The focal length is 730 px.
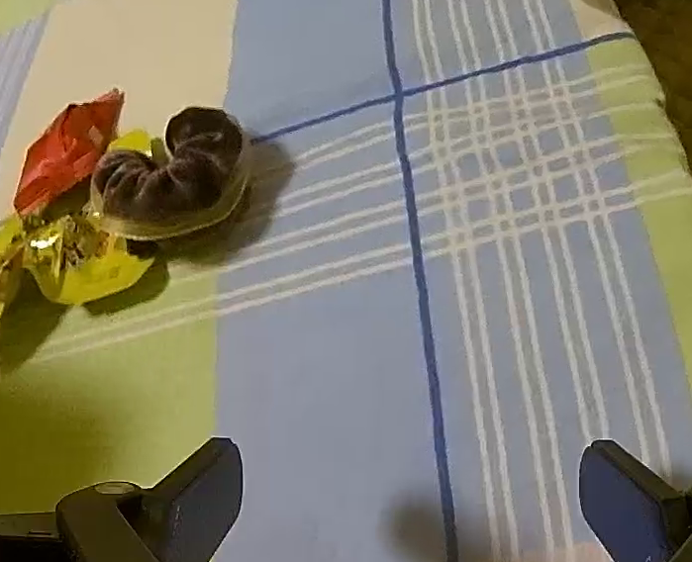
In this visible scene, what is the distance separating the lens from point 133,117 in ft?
1.099

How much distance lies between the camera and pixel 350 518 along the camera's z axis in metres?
0.210

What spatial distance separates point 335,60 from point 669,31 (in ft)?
1.513

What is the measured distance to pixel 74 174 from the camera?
302 mm

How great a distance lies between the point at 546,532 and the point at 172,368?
5.59 inches

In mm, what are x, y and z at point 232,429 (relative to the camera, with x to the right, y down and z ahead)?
(-38, 49, 239)

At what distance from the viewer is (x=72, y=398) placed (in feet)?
0.897

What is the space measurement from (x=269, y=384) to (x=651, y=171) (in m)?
0.142

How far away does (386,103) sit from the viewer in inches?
10.91

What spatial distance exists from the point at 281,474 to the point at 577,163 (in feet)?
0.453

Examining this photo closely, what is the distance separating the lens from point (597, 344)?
8.03 inches

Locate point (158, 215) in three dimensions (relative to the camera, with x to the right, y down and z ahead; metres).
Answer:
(-0.066, -0.023, 0.254)

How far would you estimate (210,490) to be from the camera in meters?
0.117

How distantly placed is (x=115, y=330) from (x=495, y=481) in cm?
15.8

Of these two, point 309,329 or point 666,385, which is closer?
point 666,385

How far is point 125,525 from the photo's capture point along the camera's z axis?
0.085 meters

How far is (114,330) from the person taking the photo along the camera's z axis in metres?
0.280

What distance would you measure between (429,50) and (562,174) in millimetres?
83

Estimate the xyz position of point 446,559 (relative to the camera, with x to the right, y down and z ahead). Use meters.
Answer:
(0.027, 0.077, 0.193)

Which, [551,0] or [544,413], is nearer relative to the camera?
[544,413]

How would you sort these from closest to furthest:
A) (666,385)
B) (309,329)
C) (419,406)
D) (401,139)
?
1. (666,385)
2. (419,406)
3. (309,329)
4. (401,139)

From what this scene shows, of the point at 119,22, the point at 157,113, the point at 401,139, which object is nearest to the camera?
the point at 401,139
